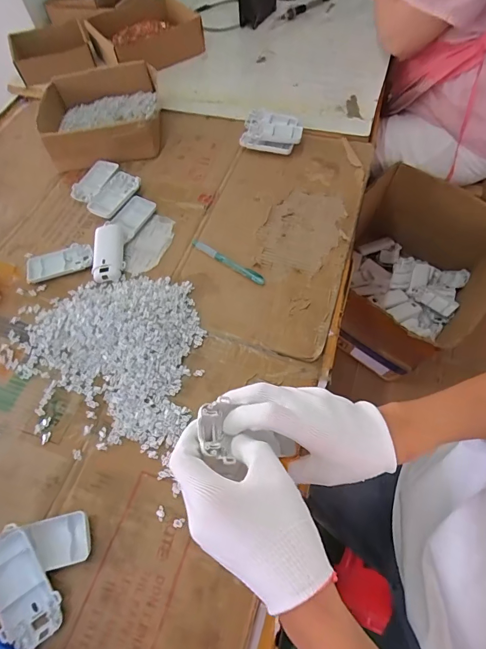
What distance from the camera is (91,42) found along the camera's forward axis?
81.9 cm

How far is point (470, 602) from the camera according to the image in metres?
0.309

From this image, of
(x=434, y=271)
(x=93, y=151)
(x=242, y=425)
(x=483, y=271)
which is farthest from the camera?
(x=434, y=271)

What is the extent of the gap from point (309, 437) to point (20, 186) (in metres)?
0.668

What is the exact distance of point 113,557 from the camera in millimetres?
365

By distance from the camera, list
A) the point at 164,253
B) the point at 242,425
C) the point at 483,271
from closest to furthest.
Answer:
the point at 242,425 → the point at 164,253 → the point at 483,271

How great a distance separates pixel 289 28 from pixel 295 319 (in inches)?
28.62

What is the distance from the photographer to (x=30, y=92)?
0.775 m

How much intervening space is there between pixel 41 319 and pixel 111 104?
474 mm

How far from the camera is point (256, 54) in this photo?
77.9 cm

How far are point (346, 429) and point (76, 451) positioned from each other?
0.305 m

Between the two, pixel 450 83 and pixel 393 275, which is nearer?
pixel 450 83

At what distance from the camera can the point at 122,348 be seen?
45.2 centimetres

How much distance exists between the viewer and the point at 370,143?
0.641m

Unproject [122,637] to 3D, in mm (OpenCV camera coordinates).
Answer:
(-111, 287, 334)

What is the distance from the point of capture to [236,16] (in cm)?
86.7

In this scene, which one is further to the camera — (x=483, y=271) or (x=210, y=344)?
(x=483, y=271)

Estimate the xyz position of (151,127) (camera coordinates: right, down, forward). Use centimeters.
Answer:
(-14.9, -32.1, 59.2)

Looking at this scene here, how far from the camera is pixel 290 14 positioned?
81.5cm

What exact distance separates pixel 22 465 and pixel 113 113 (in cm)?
64.2

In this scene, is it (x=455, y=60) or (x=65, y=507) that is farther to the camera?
(x=455, y=60)

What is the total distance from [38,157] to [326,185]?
532 mm

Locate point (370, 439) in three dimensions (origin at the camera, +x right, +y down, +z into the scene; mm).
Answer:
(101, 92, 290)
